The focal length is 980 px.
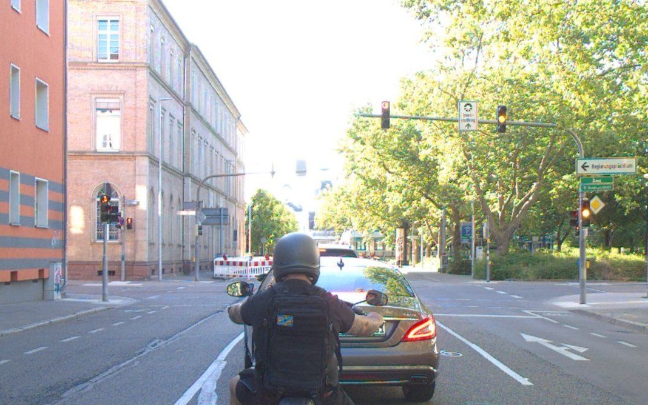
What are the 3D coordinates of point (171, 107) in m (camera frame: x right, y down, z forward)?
(-8.65, -5.15, 56.24)

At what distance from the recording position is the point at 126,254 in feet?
158

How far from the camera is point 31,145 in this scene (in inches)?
1099

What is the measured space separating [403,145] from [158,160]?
24.0m

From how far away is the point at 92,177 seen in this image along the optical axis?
48493 mm

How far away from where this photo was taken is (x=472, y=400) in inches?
392

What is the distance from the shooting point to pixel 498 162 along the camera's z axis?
2134 inches

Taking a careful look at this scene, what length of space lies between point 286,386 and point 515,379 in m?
7.46

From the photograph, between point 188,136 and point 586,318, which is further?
point 188,136

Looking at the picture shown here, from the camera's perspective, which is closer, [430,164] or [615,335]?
[615,335]

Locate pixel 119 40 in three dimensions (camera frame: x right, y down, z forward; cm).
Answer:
(-1005, -757, 4893)

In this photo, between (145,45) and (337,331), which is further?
(145,45)

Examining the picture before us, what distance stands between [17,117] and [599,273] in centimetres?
3409

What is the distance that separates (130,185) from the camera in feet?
159

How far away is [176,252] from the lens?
57.3m

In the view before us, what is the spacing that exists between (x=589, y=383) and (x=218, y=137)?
66.4 m

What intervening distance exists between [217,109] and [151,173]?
90.8 ft

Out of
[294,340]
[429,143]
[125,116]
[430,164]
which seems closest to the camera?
[294,340]

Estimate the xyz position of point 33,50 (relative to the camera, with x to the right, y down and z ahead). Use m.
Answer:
(-8.26, -4.11, 28.31)

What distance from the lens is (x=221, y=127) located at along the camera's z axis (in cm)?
8009

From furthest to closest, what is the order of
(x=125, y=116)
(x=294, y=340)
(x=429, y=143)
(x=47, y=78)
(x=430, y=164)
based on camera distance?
(x=430, y=164) → (x=429, y=143) → (x=125, y=116) → (x=47, y=78) → (x=294, y=340)

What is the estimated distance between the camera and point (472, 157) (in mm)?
59159

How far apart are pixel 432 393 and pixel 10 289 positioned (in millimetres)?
19182
